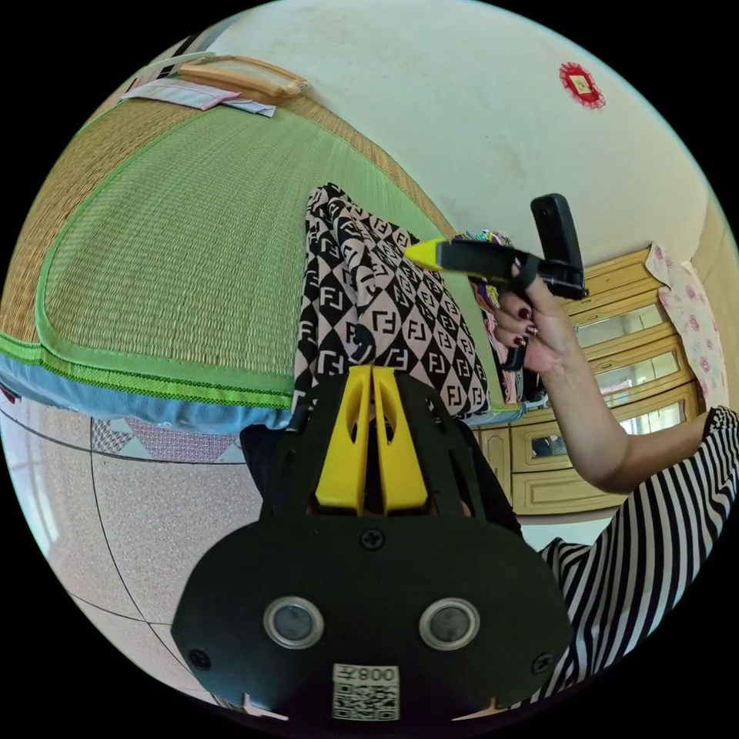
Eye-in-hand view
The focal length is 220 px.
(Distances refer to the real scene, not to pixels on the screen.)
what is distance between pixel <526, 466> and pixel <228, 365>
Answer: The distance from pixel <526, 466> to pixel <228, 365> is 250.6 cm.
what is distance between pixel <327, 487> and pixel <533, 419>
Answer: The distance from pixel <327, 487> to pixel <533, 419> is 238.1 cm.
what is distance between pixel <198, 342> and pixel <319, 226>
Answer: The distance from pixel <198, 342> to pixel <319, 226> is 25.9 cm.
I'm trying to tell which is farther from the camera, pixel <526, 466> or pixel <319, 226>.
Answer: For pixel <526, 466> versus pixel <319, 226>, the deeper object is pixel <526, 466>.
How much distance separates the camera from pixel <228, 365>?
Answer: The depth of pixel <228, 365> is 20.9 cm.
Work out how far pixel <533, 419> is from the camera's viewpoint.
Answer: The range from the camera to pixel <533, 419> is 177.5 cm.
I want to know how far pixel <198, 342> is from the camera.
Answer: Relative to the camera, pixel <198, 342> sits at a depth of 18.8 cm.
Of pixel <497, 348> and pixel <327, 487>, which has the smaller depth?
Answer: Checking pixel <497, 348> against pixel <327, 487>, the one with less depth is pixel <327, 487>.
